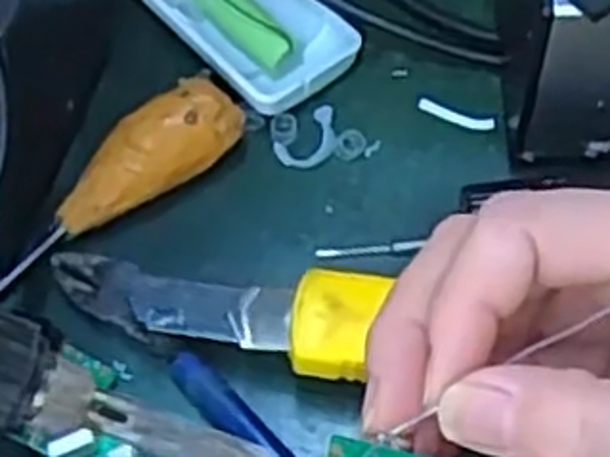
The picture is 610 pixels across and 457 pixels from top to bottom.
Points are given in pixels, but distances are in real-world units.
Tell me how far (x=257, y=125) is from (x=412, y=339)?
139 mm

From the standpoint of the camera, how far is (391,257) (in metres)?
0.343

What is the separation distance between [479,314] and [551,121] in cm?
11.6

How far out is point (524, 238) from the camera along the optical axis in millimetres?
246

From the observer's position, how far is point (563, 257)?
24.6cm

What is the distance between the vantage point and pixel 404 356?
0.837ft

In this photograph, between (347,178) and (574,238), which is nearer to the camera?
(574,238)

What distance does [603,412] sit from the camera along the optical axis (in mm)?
234

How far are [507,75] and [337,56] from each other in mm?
57

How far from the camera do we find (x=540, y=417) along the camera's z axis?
234 millimetres

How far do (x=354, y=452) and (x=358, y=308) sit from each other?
0.076 m

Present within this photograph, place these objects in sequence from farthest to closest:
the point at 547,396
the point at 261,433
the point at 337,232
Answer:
1. the point at 337,232
2. the point at 261,433
3. the point at 547,396

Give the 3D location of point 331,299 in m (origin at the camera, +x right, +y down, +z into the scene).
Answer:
(0.007, 0.020, 0.322)

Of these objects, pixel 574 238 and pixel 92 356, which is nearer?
pixel 574 238

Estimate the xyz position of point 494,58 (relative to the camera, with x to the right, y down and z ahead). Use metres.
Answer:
(0.063, -0.056, 0.382)

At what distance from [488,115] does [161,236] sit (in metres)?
0.112

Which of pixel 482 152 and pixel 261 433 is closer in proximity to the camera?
pixel 261 433

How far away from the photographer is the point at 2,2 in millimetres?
321

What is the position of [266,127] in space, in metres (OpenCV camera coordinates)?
(-0.012, -0.033, 0.376)

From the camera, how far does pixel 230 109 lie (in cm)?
35.7

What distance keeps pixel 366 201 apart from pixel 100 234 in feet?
0.274

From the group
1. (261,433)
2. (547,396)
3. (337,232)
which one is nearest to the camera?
(547,396)

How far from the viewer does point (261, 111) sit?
37.4 cm
